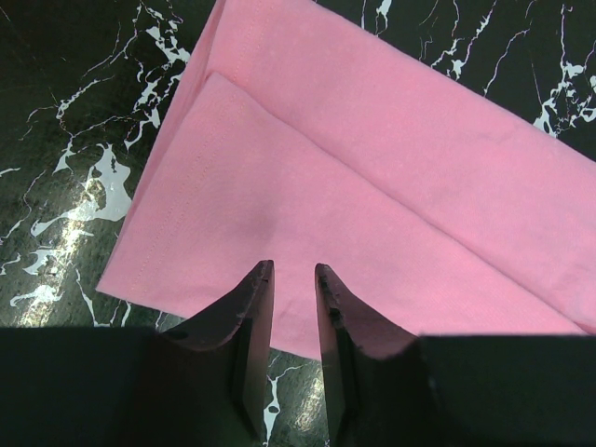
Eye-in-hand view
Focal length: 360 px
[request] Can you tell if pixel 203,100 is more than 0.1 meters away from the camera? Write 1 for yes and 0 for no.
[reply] 1
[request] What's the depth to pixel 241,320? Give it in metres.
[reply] Estimated at 0.087 meters.
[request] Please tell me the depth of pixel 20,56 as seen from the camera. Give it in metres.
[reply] Pixel 20,56 sits about 0.169 meters away.
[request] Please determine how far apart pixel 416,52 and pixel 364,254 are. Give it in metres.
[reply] About 0.135 meters, straight-line.
